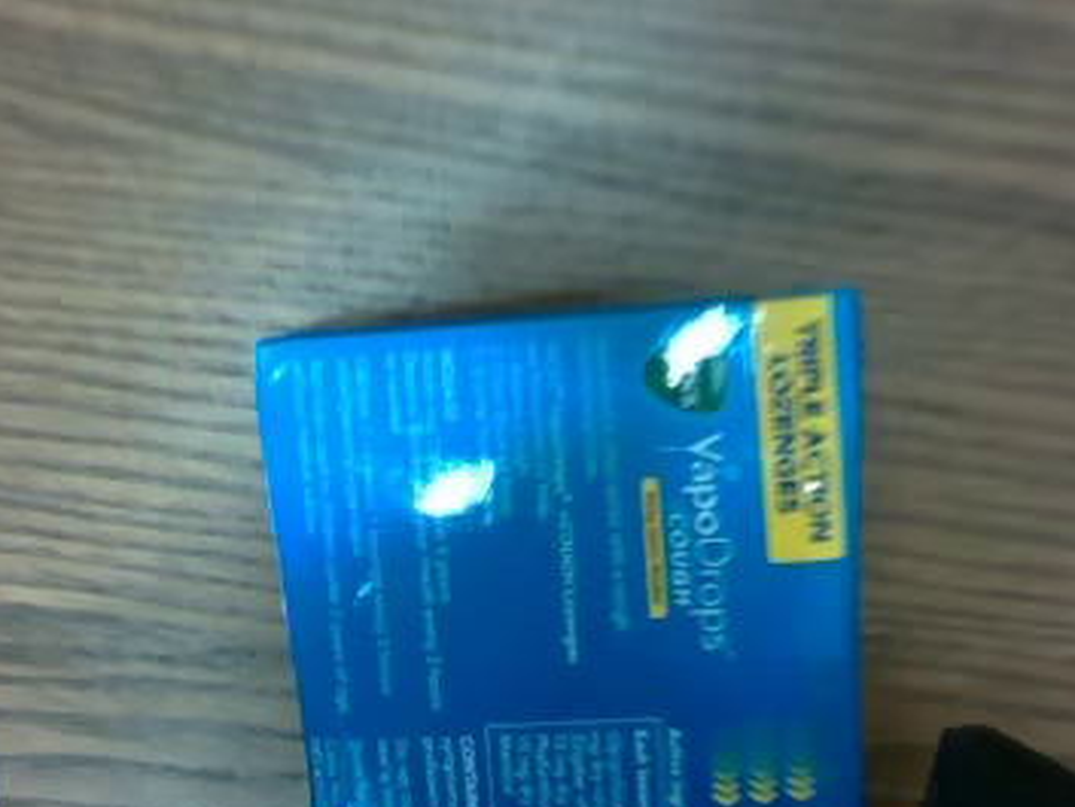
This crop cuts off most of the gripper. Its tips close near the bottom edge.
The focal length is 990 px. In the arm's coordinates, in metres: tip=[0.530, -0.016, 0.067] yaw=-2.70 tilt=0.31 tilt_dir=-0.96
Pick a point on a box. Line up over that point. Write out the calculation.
Box: at (561, 482)
Where the gripper would land: (458, 638)
Error right in the image ≈ 0.014 m
Error up in the image ≈ 0.022 m
Image right, in the arm's axes = (cos(yaw), sin(yaw)) = (cos(-2.70), sin(-2.70)) = (-0.904, -0.427)
Image up, in the arm's axes = (-sin(yaw), cos(yaw)) = (0.427, -0.904)
Move = error right × image right + error up × image up = 0.014 × (-0.904, -0.427) + 0.022 × (0.427, -0.904) = (-0.003, -0.026) m
New position = tip + move = (0.530, -0.016) + (-0.003, -0.026) = (0.527, -0.042) m
Length of the move = √((-0.003)² + (-0.026)²) = 0.026 m
Lined up to begin with (within 0.02 m)? 0.026 ≥ 0.02, so no
